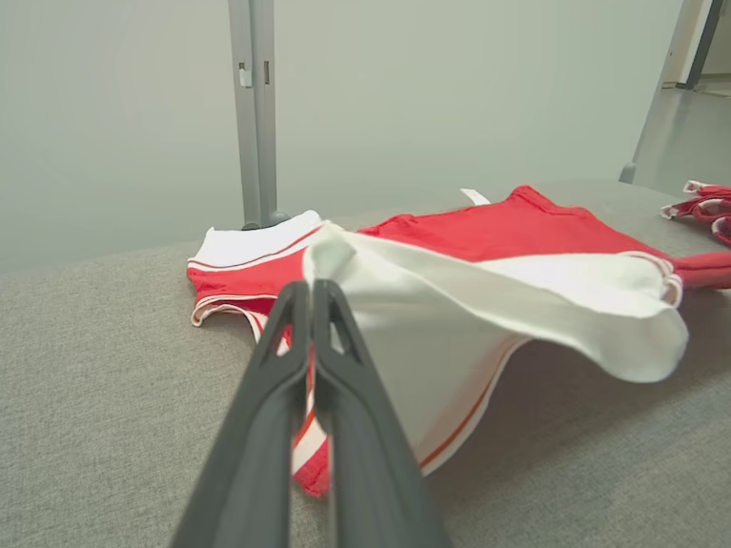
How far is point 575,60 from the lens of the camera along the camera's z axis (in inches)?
40.95

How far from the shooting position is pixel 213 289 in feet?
1.151

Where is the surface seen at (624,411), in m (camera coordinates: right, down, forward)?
(0.158, 0.084, 0.307)

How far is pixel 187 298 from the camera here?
36.2 cm

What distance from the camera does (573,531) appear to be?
240 millimetres

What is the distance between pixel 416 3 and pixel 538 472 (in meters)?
0.793

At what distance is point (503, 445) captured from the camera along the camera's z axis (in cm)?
27.6

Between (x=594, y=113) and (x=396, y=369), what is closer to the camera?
(x=396, y=369)

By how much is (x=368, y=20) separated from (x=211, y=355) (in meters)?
0.688

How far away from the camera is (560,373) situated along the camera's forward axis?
329 millimetres

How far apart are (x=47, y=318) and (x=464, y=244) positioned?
0.371 m

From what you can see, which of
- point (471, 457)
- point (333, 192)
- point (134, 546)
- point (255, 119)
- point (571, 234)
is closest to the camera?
point (134, 546)

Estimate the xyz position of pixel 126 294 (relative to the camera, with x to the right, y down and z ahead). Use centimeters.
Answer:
(-19.9, 1.7, 36.4)

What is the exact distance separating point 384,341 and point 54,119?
699 millimetres

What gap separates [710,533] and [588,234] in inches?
12.09

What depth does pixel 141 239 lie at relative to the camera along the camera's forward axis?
74.1 cm

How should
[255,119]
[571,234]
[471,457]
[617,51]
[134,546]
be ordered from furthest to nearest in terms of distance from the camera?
[617,51], [255,119], [571,234], [471,457], [134,546]

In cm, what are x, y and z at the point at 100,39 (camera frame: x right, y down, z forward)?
(-36.5, -32.7, 58.8)

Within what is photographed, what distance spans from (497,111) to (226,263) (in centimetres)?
79.7

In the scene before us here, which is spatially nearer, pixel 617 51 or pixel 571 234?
pixel 571 234

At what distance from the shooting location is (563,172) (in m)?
1.182

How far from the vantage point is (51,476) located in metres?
0.219

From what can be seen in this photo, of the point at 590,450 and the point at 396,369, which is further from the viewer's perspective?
the point at 590,450
